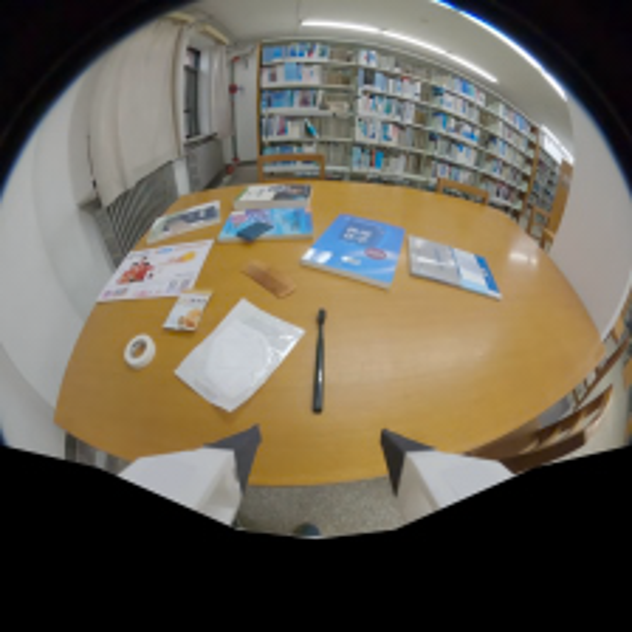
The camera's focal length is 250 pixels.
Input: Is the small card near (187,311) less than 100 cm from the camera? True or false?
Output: True.
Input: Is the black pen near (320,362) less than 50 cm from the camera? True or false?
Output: True.
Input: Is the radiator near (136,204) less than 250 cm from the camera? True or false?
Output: True.
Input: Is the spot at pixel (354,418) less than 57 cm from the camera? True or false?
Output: True.
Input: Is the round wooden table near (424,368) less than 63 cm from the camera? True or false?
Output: True.
